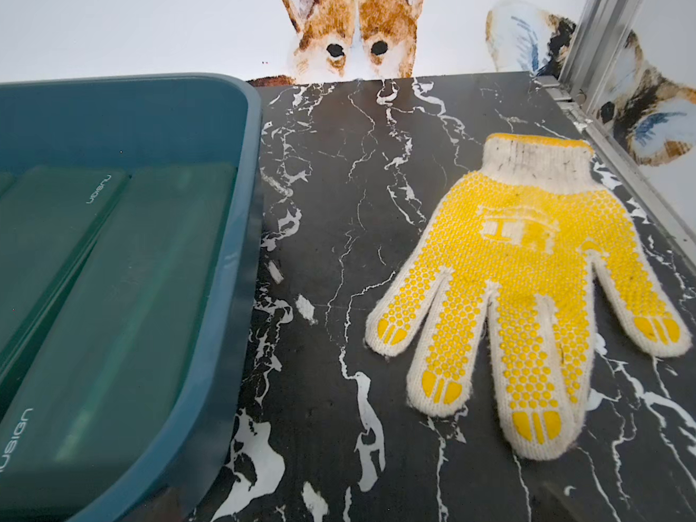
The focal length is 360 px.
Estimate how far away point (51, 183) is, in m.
0.223
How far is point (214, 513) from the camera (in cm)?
14.7
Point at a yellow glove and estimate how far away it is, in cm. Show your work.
Position in the image: (523, 287)
Opposite edges: (440, 202), (589, 383)
Size in the image = sqrt((589 - 440)**2 + (383 - 202)**2) = 234 px
Real size ~ 13.4 cm
Distance = focal length * real size / size in the image = 360 * 13.4 / 234 = 20.6 cm
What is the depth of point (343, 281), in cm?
21.8
